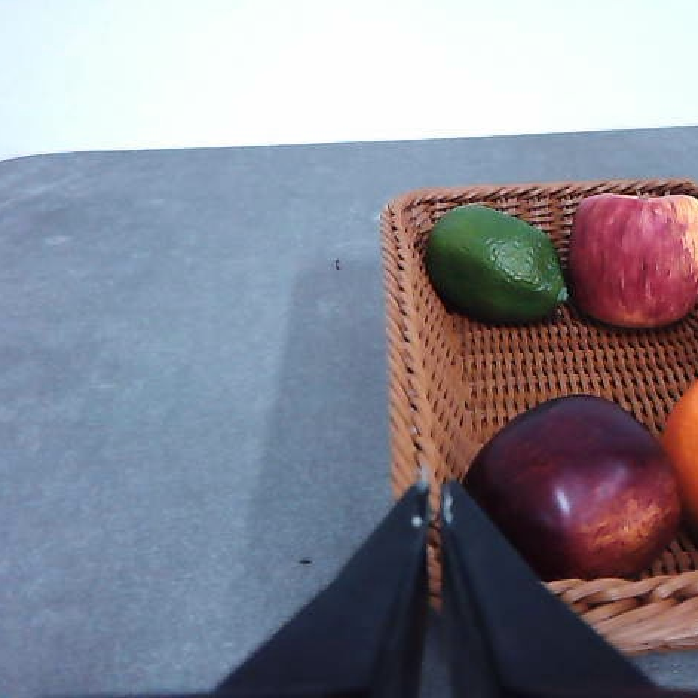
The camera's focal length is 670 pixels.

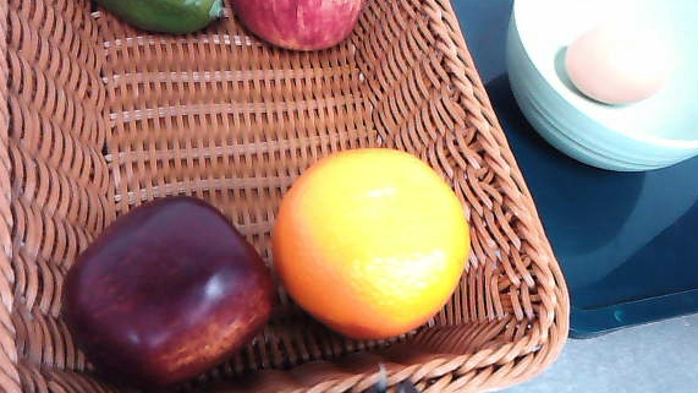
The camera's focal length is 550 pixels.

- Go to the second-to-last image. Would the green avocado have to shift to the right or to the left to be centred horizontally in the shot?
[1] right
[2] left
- [2] left
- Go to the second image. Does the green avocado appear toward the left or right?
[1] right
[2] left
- [2] left
